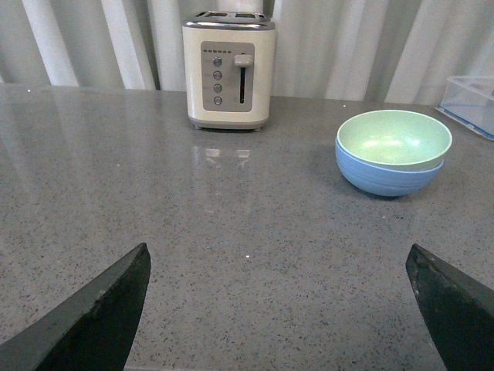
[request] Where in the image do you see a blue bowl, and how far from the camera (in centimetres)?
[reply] column 386, row 176, 37 cm
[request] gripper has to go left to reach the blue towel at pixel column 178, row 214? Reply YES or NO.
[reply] Blue towel not found.
